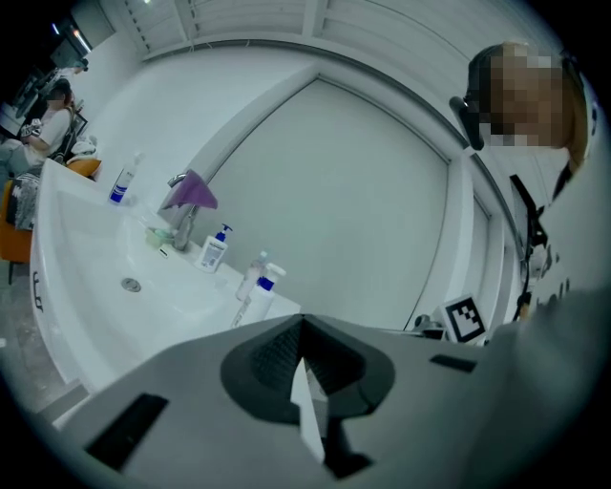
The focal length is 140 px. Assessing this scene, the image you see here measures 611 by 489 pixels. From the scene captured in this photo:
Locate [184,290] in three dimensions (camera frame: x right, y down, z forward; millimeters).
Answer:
(-336, 130, 324)

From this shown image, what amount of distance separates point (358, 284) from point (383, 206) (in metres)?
0.499

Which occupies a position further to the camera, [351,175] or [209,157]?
[351,175]

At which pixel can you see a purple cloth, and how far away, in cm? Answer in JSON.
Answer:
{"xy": [188, 195], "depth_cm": 37.1}

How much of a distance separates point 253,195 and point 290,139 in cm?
44.4

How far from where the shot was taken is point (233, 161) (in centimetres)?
74.0

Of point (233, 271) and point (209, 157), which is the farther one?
point (209, 157)

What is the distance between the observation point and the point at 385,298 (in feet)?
2.508

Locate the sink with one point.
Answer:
(95,257)

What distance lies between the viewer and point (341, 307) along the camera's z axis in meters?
0.732

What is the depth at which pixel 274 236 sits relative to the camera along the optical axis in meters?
0.729

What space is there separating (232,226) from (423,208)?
1.270 metres

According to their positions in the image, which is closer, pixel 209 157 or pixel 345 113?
pixel 209 157

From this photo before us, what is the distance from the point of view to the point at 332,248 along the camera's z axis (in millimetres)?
757

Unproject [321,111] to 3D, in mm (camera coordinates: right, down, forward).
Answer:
(124, -1005, 852)

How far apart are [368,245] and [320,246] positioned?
287mm

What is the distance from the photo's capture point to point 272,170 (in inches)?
29.97

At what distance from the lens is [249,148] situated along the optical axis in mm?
760

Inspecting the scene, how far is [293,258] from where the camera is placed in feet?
2.391
